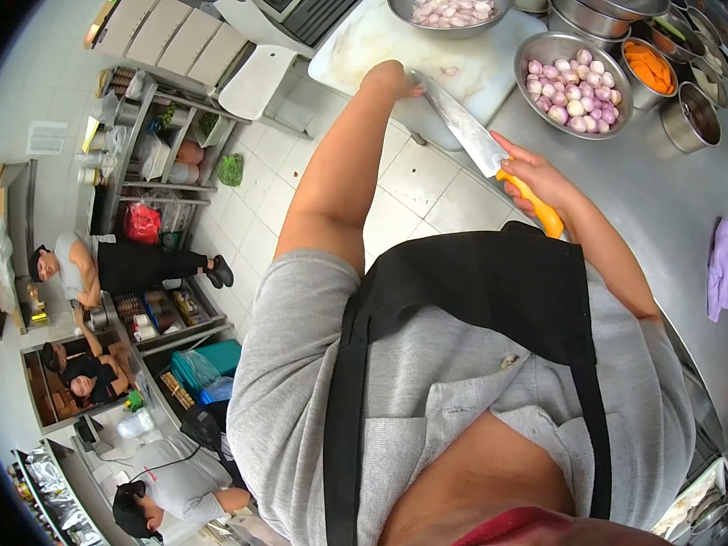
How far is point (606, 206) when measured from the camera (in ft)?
1.07

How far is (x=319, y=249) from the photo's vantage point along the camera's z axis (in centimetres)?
26.1

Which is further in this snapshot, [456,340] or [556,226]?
[556,226]

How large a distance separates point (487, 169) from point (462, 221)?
84.1 centimetres

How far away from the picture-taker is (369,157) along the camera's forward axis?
1.038ft

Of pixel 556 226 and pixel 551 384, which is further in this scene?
pixel 556 226

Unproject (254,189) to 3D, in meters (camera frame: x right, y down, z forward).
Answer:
(-0.725, -0.543, 1.699)

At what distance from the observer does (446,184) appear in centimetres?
118.3

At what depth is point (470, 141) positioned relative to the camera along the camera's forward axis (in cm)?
37.3

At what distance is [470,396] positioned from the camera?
13.1 cm

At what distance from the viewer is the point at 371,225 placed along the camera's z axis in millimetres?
1405

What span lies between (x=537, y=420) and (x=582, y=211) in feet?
0.97

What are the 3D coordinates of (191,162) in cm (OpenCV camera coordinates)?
(-117.6, -72.3, 153.2)

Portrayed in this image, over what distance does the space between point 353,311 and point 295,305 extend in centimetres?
4.6

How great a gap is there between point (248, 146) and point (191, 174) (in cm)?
45.0

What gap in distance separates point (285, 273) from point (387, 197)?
1.17 metres

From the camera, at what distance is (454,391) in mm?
133

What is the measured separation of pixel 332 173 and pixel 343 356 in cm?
20.1

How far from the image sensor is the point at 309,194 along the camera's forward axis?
0.30 m

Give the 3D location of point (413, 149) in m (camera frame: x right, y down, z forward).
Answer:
(0.226, -0.586, 1.233)
